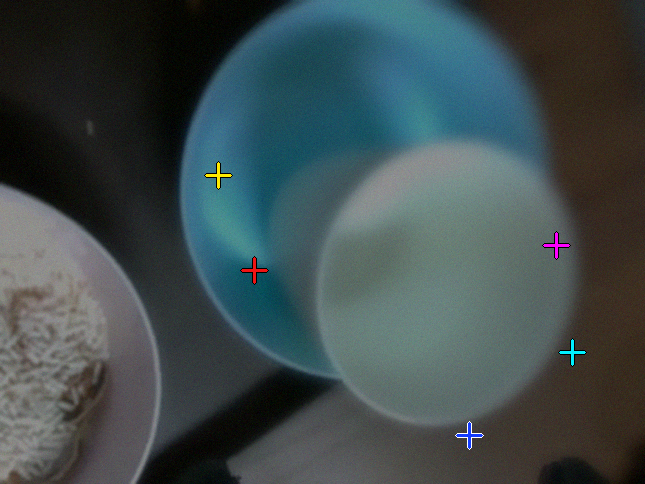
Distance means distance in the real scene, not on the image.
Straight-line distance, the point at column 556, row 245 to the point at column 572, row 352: 6 in.
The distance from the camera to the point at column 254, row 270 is 9 in.
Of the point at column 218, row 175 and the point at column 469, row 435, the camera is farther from the point at column 469, row 435.
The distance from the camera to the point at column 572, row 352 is 12 in.
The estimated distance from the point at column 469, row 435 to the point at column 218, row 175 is 6 in.
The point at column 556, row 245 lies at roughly 7 in from the camera.
